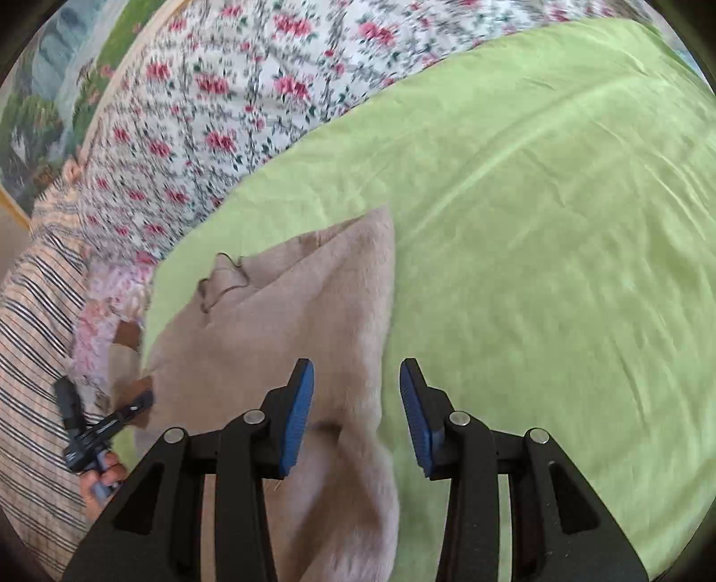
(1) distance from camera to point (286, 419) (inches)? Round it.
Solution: That's 3 in.
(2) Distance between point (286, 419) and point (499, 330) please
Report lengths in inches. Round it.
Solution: Somewhere around 5 in.
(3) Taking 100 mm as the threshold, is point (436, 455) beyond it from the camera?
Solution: nope
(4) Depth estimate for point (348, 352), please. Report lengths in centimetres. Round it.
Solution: Its depth is about 18 cm.
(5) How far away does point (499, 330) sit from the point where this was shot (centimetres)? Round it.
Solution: Roughly 14 cm.
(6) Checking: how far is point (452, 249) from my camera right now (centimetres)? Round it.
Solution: Estimated at 19 cm.
